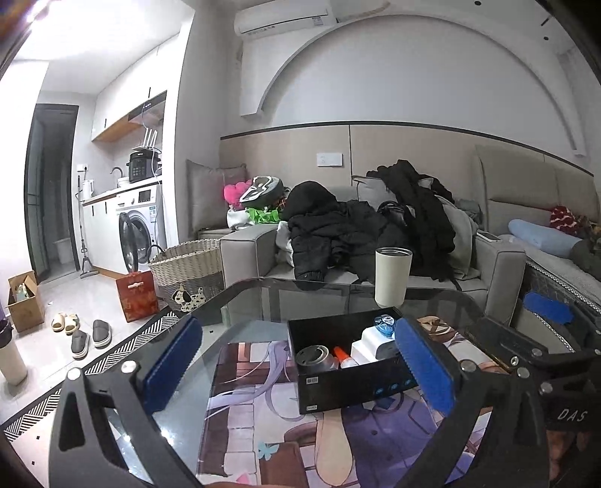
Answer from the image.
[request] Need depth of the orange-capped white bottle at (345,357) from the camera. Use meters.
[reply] 0.302 m.
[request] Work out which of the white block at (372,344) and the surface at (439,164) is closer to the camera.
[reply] The white block at (372,344).
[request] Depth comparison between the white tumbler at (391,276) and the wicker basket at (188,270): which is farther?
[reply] The wicker basket.
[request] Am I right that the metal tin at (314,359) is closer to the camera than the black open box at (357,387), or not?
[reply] No.
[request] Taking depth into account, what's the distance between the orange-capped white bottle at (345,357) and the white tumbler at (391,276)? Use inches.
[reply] 8.9 in.
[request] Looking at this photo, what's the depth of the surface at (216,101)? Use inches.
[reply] 59.3 in.
